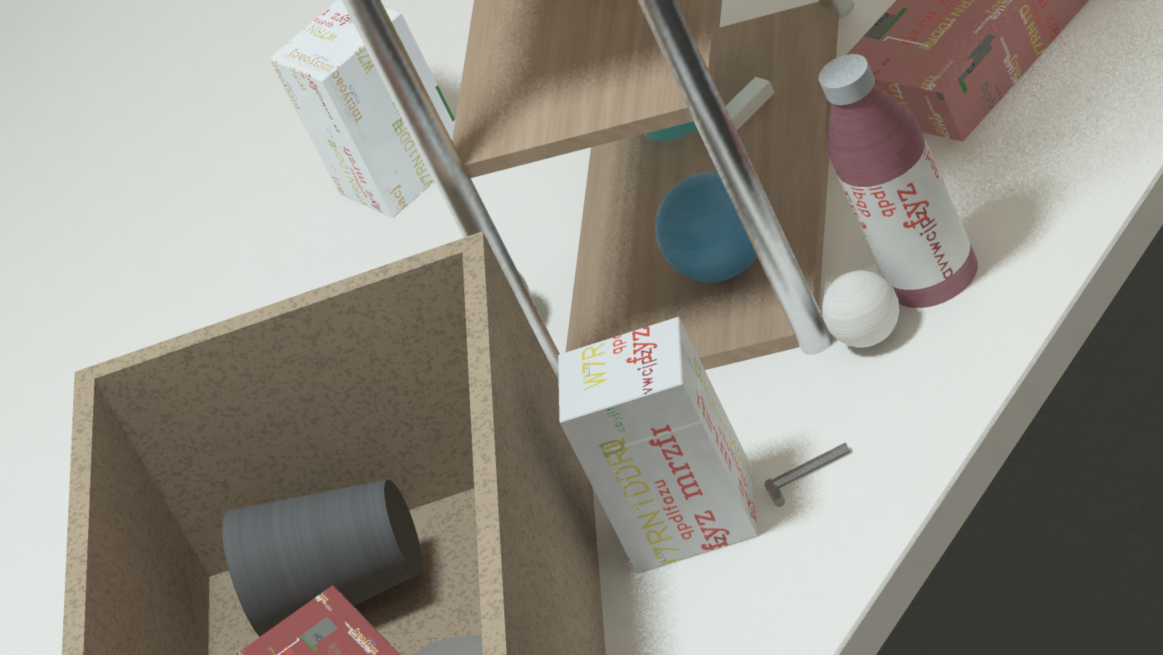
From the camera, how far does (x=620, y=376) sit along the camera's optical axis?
296.4 centimetres

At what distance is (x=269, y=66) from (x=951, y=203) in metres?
0.657

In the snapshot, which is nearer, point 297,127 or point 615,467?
point 615,467

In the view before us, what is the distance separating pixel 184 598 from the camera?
3103 mm

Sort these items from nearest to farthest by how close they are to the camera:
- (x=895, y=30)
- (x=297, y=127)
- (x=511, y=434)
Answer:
(x=511, y=434) → (x=895, y=30) → (x=297, y=127)

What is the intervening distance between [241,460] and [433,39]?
19.81 inches

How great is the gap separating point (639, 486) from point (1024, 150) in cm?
37.1

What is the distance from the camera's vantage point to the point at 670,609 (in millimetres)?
2990

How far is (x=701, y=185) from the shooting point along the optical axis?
3152 millimetres

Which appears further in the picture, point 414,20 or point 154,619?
point 414,20

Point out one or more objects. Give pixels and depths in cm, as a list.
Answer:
- ball (703, 230): 314.1 cm

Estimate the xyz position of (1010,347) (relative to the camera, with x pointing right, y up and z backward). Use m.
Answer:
(0.250, -0.012, -3.052)

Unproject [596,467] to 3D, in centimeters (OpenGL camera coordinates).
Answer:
(0.8, -8.0, -297.5)

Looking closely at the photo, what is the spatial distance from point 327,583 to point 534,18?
0.369 metres

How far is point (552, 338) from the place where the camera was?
10.303ft

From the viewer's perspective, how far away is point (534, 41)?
3.124 metres

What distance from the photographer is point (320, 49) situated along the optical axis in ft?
10.973

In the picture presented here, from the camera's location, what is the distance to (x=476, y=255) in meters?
3.021
